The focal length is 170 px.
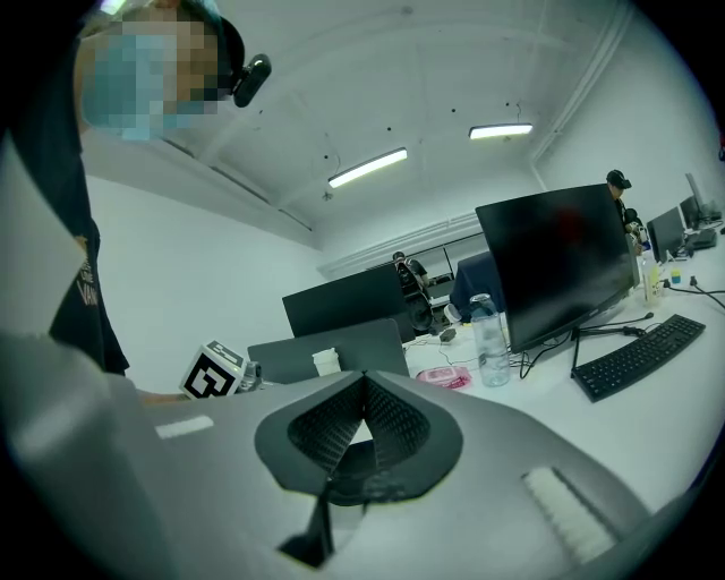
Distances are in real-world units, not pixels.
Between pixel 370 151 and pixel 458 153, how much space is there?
1595mm

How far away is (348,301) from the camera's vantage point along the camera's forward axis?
77.6 centimetres

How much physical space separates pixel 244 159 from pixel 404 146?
2.464 meters

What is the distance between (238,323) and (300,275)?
56.95 inches

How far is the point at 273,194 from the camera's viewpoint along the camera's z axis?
106.03 inches

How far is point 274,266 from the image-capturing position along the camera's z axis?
2377 millimetres

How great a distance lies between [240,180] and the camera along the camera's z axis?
2.040 m

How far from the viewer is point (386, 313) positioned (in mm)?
745

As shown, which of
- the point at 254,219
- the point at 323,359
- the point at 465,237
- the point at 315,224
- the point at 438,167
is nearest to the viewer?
the point at 323,359

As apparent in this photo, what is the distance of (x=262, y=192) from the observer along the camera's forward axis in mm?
2483

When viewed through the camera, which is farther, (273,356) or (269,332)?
(269,332)

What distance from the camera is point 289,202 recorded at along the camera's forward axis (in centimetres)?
275.5

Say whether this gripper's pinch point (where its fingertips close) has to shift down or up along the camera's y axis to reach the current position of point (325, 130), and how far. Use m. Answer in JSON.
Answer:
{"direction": "up", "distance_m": 2.191}

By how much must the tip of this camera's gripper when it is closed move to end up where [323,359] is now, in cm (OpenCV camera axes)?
(-13.9, 19.3, 44.6)

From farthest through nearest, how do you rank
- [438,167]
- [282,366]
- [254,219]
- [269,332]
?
[438,167] → [254,219] → [269,332] → [282,366]

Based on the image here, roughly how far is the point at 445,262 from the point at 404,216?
122.6 centimetres

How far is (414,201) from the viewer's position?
9.995ft

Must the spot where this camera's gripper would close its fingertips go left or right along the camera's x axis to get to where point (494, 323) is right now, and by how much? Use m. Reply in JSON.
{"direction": "right", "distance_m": 0.335}

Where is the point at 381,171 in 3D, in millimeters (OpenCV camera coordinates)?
(271, -2099, 2727)

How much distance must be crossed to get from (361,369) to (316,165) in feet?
9.810

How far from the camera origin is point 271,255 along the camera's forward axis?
2390 mm

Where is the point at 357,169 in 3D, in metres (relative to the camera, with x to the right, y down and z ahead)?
(-0.116, -1.584, 2.011)

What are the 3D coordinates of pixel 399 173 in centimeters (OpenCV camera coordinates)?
(62.1, -213.9, 282.4)

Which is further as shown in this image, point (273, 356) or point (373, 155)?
point (373, 155)

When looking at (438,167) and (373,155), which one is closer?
(373,155)

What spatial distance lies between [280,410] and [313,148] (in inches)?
117.81

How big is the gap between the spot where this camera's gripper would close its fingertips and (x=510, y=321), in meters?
0.411
